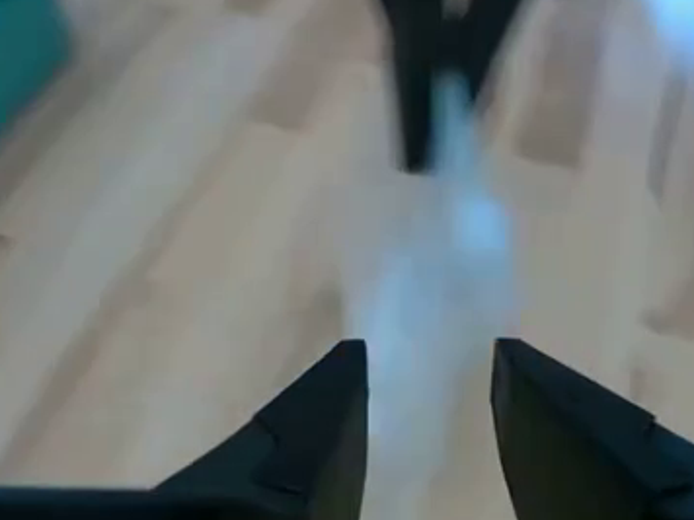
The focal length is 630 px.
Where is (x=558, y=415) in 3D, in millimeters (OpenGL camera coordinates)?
(25, -18, -73)

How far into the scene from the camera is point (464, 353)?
1.075ft

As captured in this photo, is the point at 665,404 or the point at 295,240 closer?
the point at 665,404

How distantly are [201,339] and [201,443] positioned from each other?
5.6 cm

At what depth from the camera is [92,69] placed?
46.3 cm

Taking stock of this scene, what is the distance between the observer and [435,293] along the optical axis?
1.143 ft

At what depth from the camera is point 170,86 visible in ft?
1.479

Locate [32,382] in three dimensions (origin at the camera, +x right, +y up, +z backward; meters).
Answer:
(-0.159, -0.062, -0.319)

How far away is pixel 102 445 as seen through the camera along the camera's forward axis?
301 millimetres

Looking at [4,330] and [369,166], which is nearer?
[4,330]

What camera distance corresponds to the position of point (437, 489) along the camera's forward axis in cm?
28.7

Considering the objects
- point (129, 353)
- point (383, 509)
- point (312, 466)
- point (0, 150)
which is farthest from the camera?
point (0, 150)

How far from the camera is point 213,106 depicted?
438mm

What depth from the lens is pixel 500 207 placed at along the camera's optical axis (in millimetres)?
383

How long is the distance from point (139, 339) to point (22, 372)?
6.0 cm

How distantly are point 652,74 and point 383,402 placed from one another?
320 millimetres

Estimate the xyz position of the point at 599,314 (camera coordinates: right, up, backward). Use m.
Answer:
(0.137, -0.030, -0.340)

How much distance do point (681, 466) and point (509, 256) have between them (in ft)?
1.011

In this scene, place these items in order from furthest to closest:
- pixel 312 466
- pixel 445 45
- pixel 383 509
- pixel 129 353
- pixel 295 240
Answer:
pixel 295 240 > pixel 129 353 > pixel 383 509 > pixel 445 45 > pixel 312 466

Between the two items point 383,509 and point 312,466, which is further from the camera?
point 383,509

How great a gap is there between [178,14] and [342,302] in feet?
0.982

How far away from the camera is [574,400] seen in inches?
3.07
